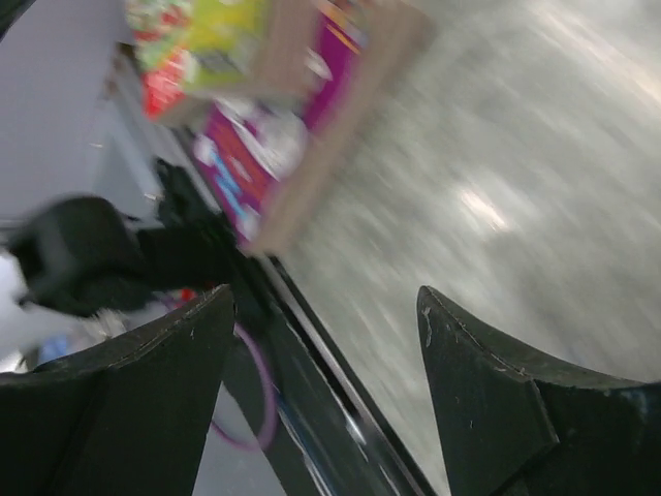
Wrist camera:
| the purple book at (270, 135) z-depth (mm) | 293 |
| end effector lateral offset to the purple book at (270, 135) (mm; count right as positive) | -46 |
